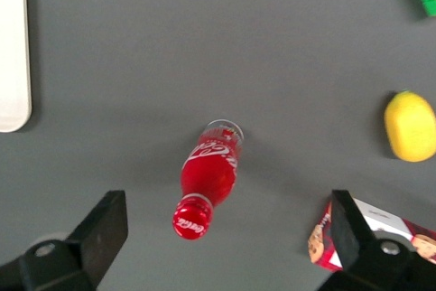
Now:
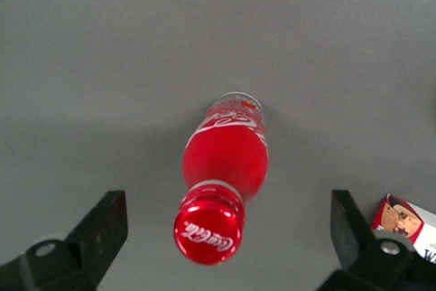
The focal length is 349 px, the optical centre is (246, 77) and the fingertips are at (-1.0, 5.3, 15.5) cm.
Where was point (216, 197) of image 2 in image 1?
[195, 204]
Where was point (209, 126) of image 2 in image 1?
[196, 155]
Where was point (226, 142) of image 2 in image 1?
[205, 167]
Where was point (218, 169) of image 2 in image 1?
[199, 186]
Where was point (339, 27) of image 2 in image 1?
[298, 69]
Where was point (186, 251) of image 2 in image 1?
[179, 233]
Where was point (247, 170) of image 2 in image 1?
[218, 185]
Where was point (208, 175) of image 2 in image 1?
[193, 189]
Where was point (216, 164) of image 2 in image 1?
[198, 182]
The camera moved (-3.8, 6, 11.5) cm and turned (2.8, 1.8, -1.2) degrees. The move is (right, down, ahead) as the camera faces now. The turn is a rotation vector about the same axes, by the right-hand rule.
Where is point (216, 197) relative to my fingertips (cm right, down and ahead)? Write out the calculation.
In image 1: (195, 204)
Lens distortion: small, but the point shifts too little to triangulate reliably
Depth ≈ 14.7 cm
Right of the camera = (x − centre x) × depth ÷ focal length = (216 − 246) × 14.7 ÷ 349 = -1.3 cm
Down from the camera = (y − centre y) × depth ÷ focal length = (197 − 77) × 14.7 ÷ 349 = 5.1 cm
From the fingertips = (right, down, depth) − fingertips = (-1.3, 5.1, 14.7) − (-1.0, 5.3, 15.5) = (-0.3, -0.2, -0.8) cm
Between the fingers? yes
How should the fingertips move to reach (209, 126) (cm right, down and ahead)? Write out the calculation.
In image 1: (196, 155)
Lens distortion: small
Without the rotation = (196, 155) rotated by (-2.8, -1.8, 1.2) degrees = (182, 172)
Disparity in y = 172 − 126 = 46 px
Pixels from centre = 172 − 77 = 95 px
Depth = (focal length × move down − pixels from centre × move ahead) ÷ disparity = (349 × 6 − 95 × 11.5) ÷ 46 = (2094 − 1092.5) ÷ 46 = 1001.5 ÷ 46 = 21.8 cm
Right of the camera = (x − centre x) × depth ÷ focal length = (209 − 246) × 21.8 ÷ 349 = -2.3 cm
Down from the camera = (y − centre y) × depth ÷ focal length = (126 − 77) × 21.8 ÷ 349 = 3.1 cm
From the fingertips = (right, down, depth) − fingertips = (-2.3, 3.1, 21.8) − (-1.0, 5.3, 15.5) = (-1.3, -2.2, 6.3) cm
Between the fingers? no
